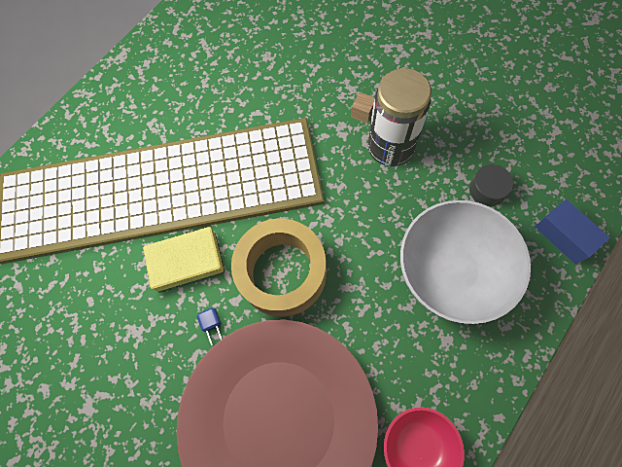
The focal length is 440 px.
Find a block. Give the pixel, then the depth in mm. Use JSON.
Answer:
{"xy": [571, 232], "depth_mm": 532}

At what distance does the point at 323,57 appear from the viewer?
0.671 meters

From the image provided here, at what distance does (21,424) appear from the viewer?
522mm

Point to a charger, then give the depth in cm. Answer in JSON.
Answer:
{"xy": [209, 321], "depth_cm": 53.5}

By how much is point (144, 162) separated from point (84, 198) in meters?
0.092

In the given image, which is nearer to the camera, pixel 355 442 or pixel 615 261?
pixel 355 442

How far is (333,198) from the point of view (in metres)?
0.596

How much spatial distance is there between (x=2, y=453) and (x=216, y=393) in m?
0.256

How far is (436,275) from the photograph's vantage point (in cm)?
55.2

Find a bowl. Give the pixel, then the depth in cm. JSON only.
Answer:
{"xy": [465, 262], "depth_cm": 55.6}

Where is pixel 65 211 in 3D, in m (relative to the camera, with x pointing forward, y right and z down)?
(0.589, -0.325, -0.029)

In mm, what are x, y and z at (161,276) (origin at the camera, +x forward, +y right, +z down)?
(543, -182, 53)

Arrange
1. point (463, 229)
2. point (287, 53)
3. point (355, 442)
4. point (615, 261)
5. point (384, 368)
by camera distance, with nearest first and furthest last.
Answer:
point (355, 442)
point (384, 368)
point (463, 229)
point (287, 53)
point (615, 261)

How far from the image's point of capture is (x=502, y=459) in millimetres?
1217

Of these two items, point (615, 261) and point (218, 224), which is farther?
point (615, 261)

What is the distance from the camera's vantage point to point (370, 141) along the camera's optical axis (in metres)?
0.584

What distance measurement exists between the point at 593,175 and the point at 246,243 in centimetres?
46.4

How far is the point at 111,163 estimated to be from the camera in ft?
2.000

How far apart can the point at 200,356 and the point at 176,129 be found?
32.2 cm

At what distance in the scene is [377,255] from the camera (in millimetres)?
568
